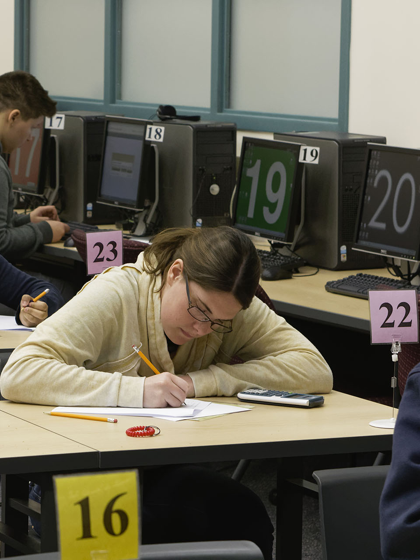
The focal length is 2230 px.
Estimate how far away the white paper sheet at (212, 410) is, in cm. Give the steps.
Edge pixels: (183, 418), (250, 408)
Real span ~ 13.3 cm
Span in the image = sqrt((250 - 183)**2 + (418 - 408)**2) = 68 px
Distance = focal length * real span / span in the image = 2230 * 13.3 / 68 = 436.2 cm
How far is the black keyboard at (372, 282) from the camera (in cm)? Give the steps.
Edge pixels: (325, 285), (419, 290)
Real span ~ 29.5 cm
Span in the image = sqrt((419 - 325)**2 + (290 - 285)**2) = 94 px
Distance = focal length * real span / span in the image = 2230 * 29.5 / 94 = 699.8 cm
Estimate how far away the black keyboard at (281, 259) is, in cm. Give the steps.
Edge pixels: (258, 256), (305, 262)
Real span ~ 16.3 cm
Span in the image = sqrt((305 - 258)**2 + (262 - 256)**2) = 47 px
Distance = focal length * real span / span in the image = 2230 * 16.3 / 47 = 773.4 cm
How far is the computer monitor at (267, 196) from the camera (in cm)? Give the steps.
Edge pixels: (274, 140), (262, 236)
Real span ~ 35.3 cm
Span in the image = sqrt((274 - 262)**2 + (236 - 140)**2) = 97 px
Distance = focal length * real span / span in the image = 2230 * 35.3 / 97 = 811.5 cm
